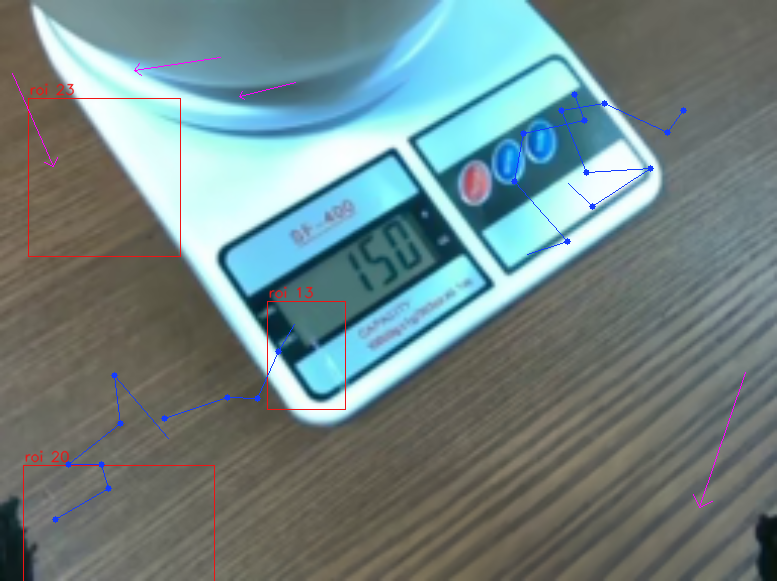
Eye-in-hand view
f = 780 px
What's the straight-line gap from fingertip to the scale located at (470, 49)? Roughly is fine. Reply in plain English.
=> Measured from the fingertips, the scale located at (470, 49) is 8 inches away.
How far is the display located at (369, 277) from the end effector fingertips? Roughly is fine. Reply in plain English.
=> The gap from the gripper tips to the display located at (369, 277) is around 6 inches.
